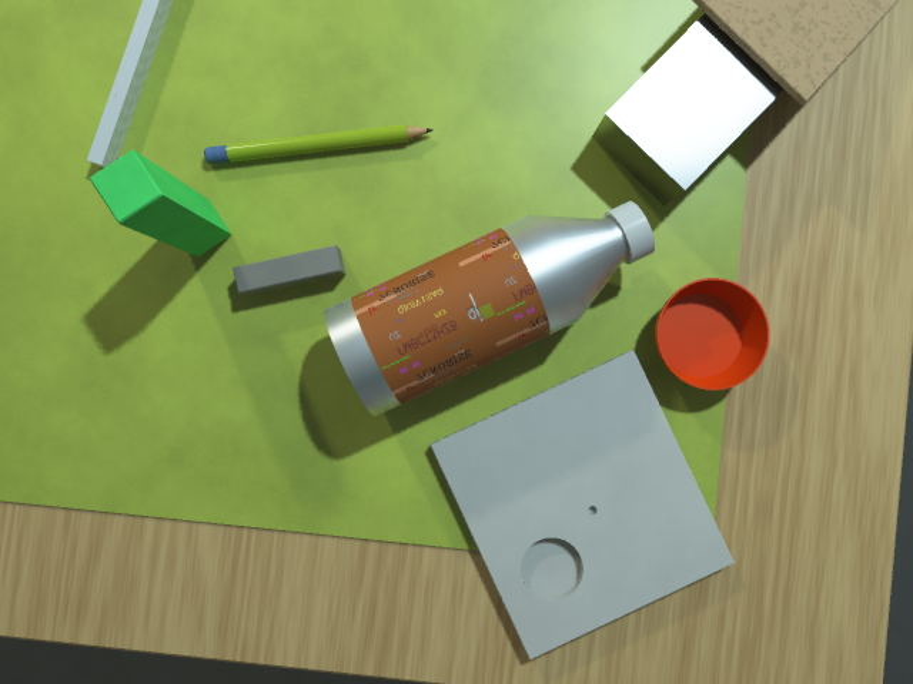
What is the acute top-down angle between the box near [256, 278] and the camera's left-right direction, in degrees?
12
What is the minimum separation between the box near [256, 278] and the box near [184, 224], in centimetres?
2.0
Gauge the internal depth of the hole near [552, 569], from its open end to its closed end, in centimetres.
0.7
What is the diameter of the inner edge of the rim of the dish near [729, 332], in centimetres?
5.8
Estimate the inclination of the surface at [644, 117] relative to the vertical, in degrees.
90
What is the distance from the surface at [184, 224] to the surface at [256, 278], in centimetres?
4.8
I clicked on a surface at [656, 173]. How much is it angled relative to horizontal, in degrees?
89
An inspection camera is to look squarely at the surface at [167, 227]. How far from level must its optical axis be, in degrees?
0
